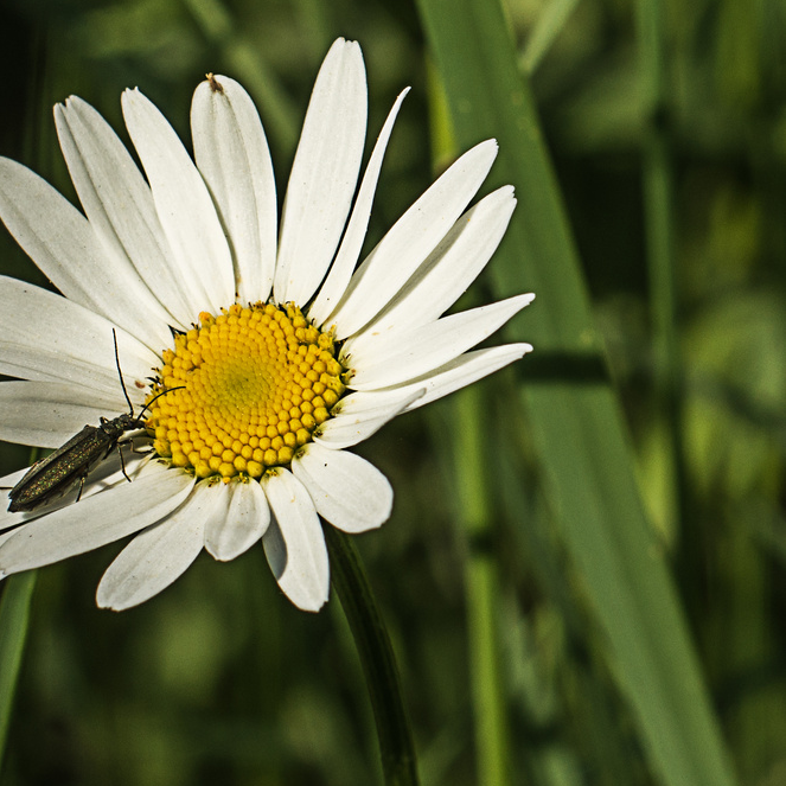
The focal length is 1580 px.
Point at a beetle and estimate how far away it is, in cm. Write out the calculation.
Pixel: (80, 455)
Edges: (8, 511), (176, 387)
Span in pixels = √((176 − 8)² + (511 − 387)²) = 209 px
Physical span ≈ 1.4 cm
Depth = focal length × physical span ÷ span in pixels = 1580 × 1.4 ÷ 209 = 10.6 cm
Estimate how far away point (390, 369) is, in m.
0.107
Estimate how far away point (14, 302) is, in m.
0.112
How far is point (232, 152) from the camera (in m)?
0.115
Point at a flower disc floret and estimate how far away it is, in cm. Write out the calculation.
Pixel: (243, 393)
Edges: (157, 448), (330, 336)
Span in pixels = √((330 − 157)² + (448 − 336)²) = 206 px
Physical span ≈ 1.5 cm
Depth = focal length × physical span ÷ span in pixels = 1580 × 1.5 ÷ 206 = 11.5 cm
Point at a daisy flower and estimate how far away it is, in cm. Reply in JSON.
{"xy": [208, 343], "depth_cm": 11.6}
